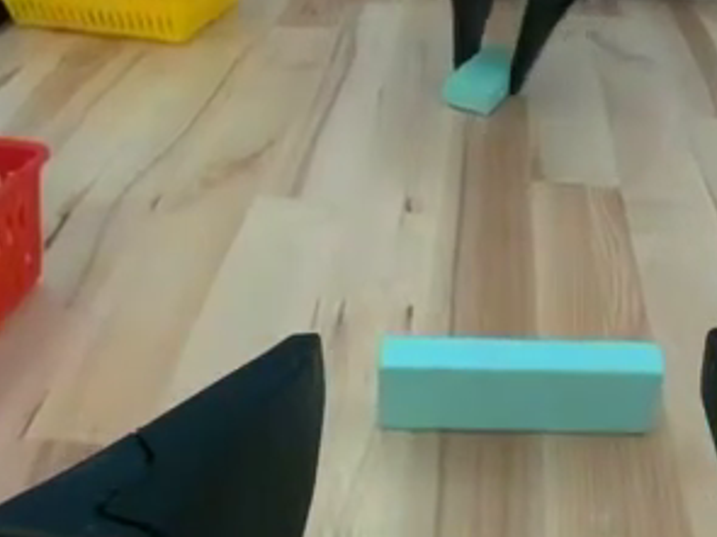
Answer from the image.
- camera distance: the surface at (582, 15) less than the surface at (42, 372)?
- nope
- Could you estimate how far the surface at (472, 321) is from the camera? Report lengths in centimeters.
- 30.7cm
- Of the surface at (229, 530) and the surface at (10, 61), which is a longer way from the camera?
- the surface at (10, 61)
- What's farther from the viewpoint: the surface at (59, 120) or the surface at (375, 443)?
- the surface at (59, 120)
